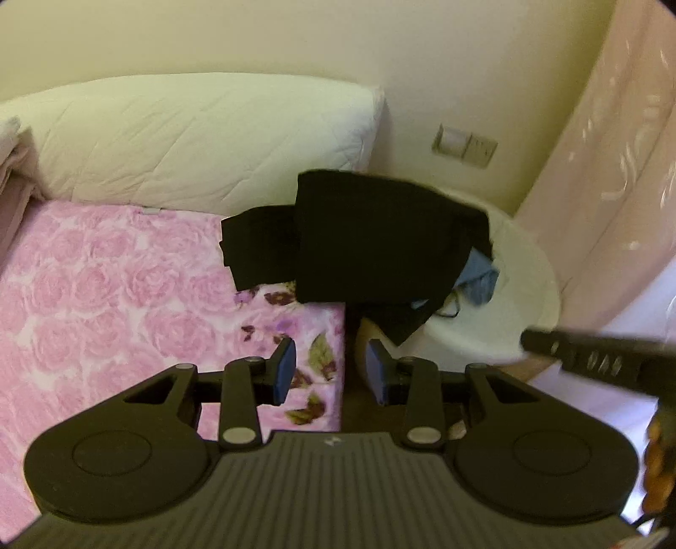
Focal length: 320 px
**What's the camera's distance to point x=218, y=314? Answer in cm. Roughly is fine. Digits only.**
55

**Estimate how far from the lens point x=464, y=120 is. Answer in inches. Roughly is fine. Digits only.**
29

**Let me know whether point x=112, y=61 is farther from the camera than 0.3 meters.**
Yes

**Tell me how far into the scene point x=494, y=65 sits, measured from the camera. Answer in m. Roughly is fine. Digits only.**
0.61

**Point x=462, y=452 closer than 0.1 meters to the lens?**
Yes

